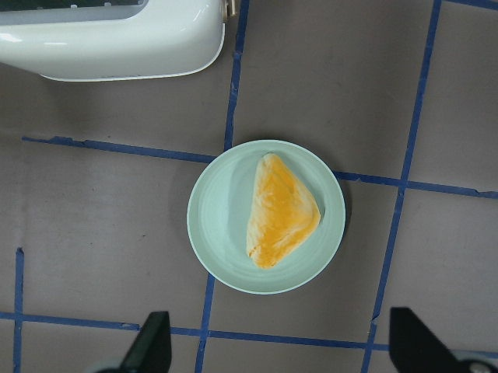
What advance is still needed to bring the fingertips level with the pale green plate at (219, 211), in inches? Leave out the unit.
12.0

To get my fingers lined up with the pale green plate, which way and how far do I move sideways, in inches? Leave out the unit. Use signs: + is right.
-2.1

